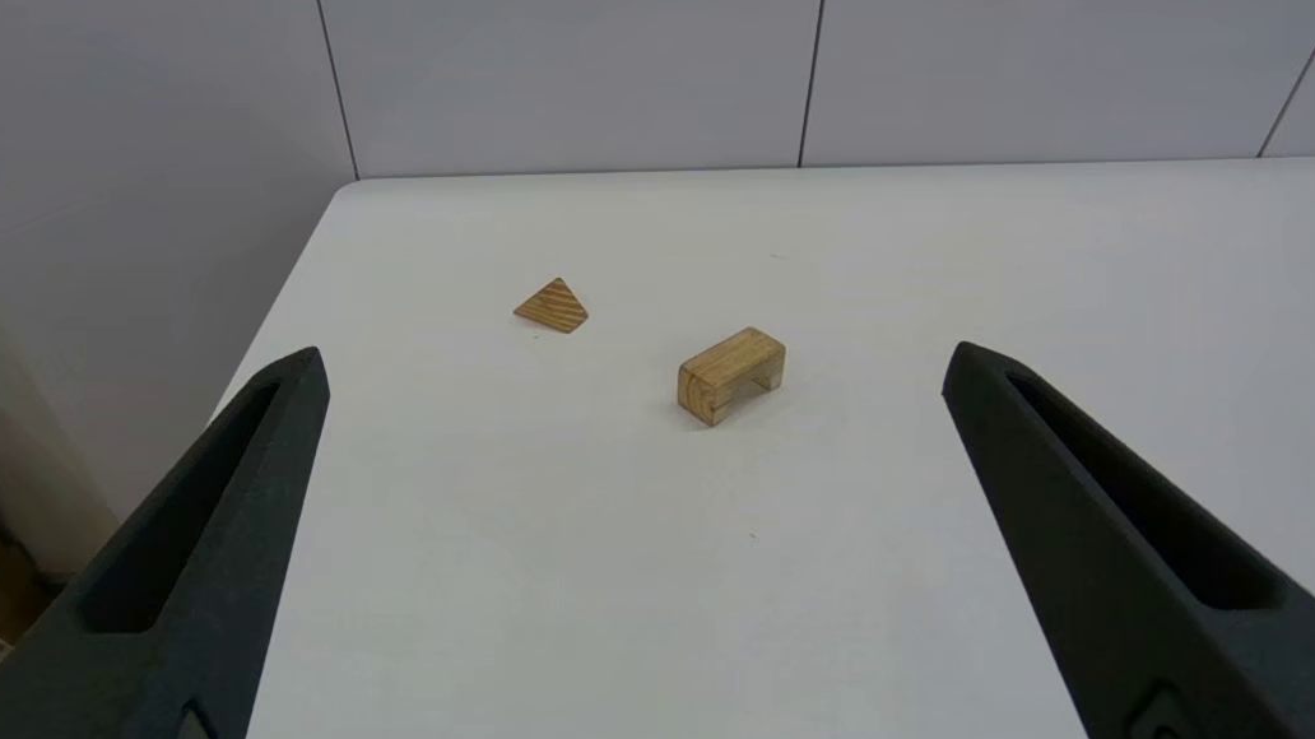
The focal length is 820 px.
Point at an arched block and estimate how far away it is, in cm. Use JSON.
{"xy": [733, 375], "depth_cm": 46.6}
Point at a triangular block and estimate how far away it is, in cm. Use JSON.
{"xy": [552, 305], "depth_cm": 57.1}
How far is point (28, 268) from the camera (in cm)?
83.2
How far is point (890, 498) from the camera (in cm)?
43.1
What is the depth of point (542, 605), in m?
0.386
